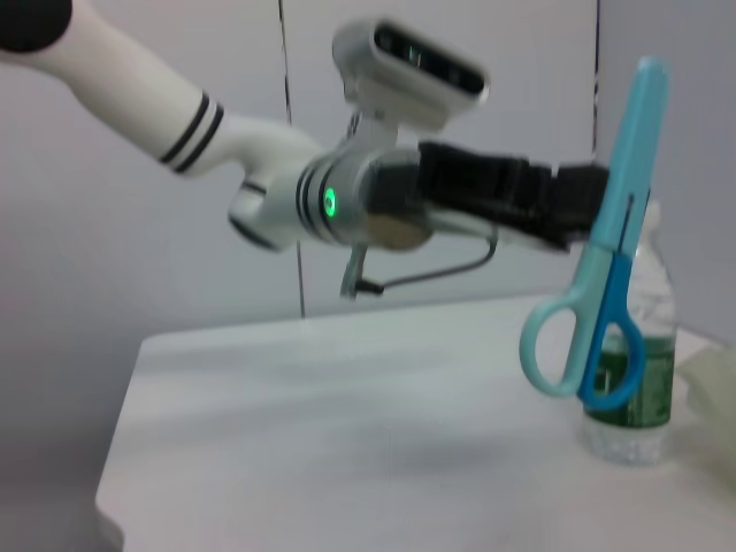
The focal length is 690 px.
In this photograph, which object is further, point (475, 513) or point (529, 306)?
point (529, 306)

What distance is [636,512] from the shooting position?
0.433 m

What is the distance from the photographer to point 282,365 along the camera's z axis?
718 mm

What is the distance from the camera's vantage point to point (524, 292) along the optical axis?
95.8 cm

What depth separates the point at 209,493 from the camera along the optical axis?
0.473 meters

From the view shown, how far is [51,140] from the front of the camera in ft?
2.625

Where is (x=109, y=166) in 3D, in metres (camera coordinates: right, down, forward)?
(-0.310, -0.130, 0.818)

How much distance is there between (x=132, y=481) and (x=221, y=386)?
0.579 ft

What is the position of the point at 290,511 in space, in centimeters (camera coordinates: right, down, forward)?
(-5.5, 15.0, 44.8)

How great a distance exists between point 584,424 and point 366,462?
0.161 meters

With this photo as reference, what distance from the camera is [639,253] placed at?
18.37 inches

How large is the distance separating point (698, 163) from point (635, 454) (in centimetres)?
38.8

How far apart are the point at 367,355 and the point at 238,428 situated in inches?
7.77

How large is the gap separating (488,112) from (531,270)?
0.730ft

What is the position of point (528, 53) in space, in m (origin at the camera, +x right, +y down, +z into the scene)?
(0.192, -0.282, 0.883)

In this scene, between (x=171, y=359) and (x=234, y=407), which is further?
(x=171, y=359)

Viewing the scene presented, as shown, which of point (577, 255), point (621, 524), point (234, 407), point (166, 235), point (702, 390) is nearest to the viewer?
point (621, 524)

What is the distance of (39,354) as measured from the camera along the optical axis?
851mm

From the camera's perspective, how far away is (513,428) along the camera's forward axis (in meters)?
0.554

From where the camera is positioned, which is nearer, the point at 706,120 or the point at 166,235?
the point at 706,120

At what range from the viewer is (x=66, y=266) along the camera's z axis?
0.834 meters

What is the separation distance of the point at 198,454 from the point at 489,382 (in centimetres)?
27.1

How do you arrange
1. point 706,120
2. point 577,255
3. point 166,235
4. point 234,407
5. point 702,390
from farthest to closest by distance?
point 577,255, point 166,235, point 706,120, point 234,407, point 702,390
